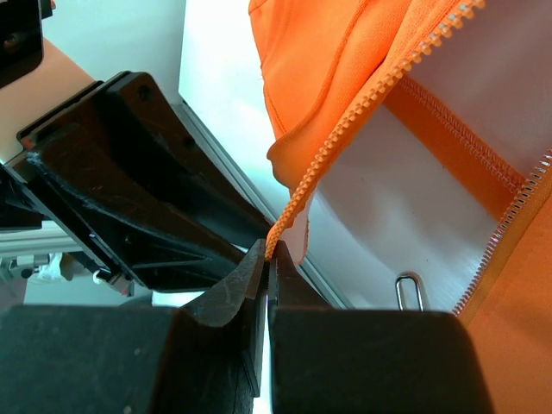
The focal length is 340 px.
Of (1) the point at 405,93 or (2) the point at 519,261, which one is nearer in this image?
(2) the point at 519,261

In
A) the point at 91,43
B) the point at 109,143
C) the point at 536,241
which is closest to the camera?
the point at 536,241

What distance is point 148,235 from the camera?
17.5cm

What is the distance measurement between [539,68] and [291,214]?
10.6 centimetres

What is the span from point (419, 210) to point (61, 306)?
0.165 metres

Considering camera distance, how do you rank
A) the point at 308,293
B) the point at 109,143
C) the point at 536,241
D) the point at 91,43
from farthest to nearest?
1. the point at 91,43
2. the point at 109,143
3. the point at 536,241
4. the point at 308,293

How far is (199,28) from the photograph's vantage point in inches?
19.50

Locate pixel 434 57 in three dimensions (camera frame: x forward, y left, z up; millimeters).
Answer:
(161, -72, 70)

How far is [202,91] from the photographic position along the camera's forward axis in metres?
0.495

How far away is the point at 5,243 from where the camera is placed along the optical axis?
0.607 metres

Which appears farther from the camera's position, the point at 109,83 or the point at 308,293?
the point at 109,83

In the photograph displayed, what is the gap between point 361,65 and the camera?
0.605 feet

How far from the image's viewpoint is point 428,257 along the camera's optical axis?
0.552 feet

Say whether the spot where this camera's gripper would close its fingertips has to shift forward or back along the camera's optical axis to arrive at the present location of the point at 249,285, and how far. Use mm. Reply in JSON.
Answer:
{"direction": "back", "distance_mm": 58}

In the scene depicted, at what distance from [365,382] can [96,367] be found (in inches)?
0.95

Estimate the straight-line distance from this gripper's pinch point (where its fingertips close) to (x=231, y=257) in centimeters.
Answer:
2.4

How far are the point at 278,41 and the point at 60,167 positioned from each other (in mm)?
181

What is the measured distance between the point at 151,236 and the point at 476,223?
15.5 cm

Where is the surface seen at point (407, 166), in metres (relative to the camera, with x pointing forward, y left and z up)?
(0.177, -0.065, 0.020)

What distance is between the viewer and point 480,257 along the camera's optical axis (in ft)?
0.474

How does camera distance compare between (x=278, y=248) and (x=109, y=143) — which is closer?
(x=278, y=248)

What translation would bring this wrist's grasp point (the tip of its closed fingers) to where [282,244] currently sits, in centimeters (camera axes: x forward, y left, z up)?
(-1.6, -0.5, 0.3)

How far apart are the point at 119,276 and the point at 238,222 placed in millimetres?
72

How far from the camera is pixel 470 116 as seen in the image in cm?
14.6

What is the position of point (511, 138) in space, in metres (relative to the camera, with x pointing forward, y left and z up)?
(0.132, -0.090, 0.026)

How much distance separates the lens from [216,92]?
44.3 centimetres

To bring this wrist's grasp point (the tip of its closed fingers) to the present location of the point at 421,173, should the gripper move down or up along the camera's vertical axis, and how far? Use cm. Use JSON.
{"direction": "up", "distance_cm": 3.5}
